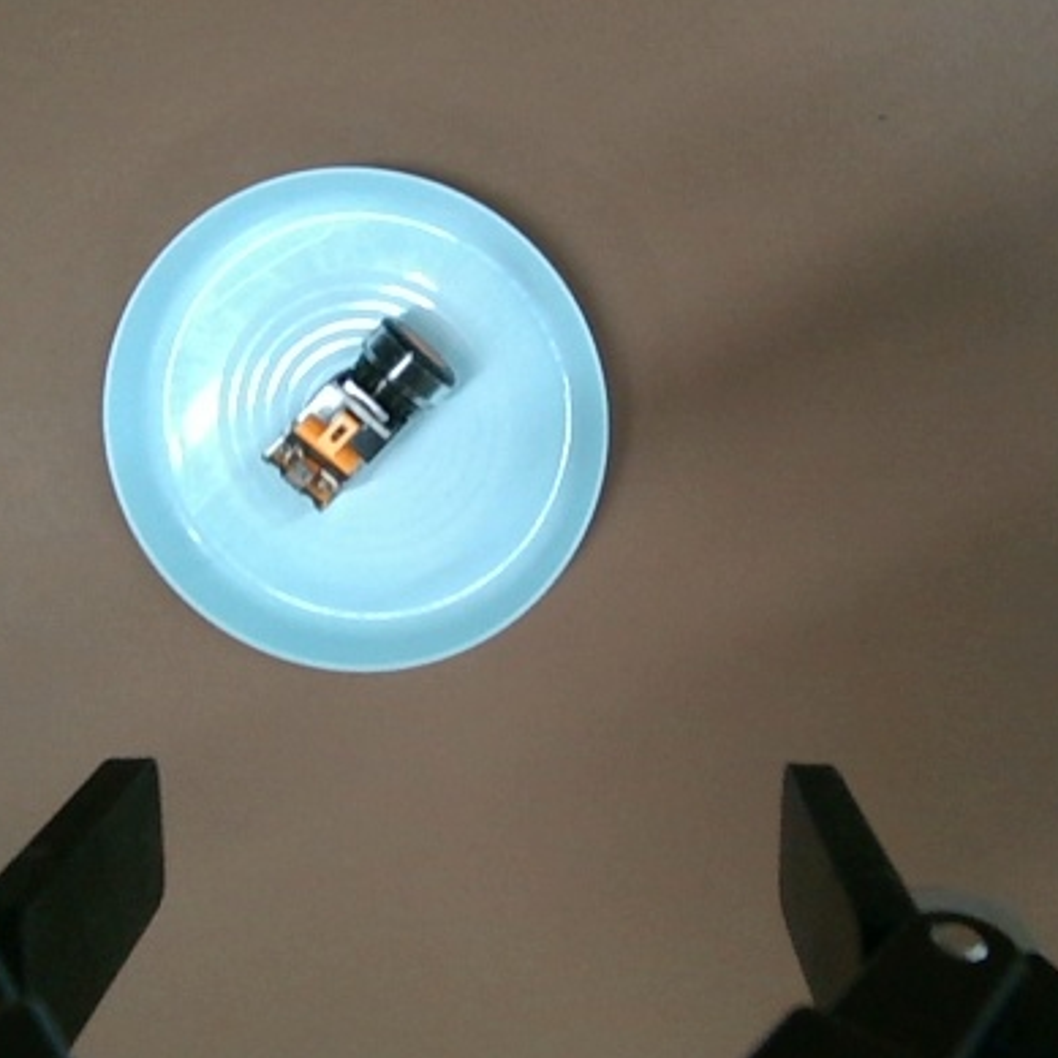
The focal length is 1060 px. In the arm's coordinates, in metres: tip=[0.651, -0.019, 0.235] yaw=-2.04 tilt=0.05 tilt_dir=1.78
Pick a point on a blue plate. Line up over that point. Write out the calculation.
Blue plate: at (455, 531)
Going straight down, the gripper lands at: (534, 514)
Error right in the image ≈ -0.030 m
Error up in the image ≈ -0.006 m
Image right, in the arm's axes = (cos(yaw), sin(yaw)) = (cos(-2.04), sin(-2.04)) = (-0.452, -0.892)
Image up, in the arm's axes = (-sin(yaw), cos(yaw)) = (0.892, -0.452)
Move = error right × image right + error up × image up = -0.030 × (-0.452, -0.892) + (-0.006) × (0.892, -0.452) = (0.008, 0.029) m
New position = tip + move = (0.651, -0.019) + (0.008, 0.029) = (0.659, 0.010) m
Distance to move = √(0.008² + 0.029²) = 0.030 m
Already lined up (within 0.02 m)? 0.030 ≥ 0.02, so no
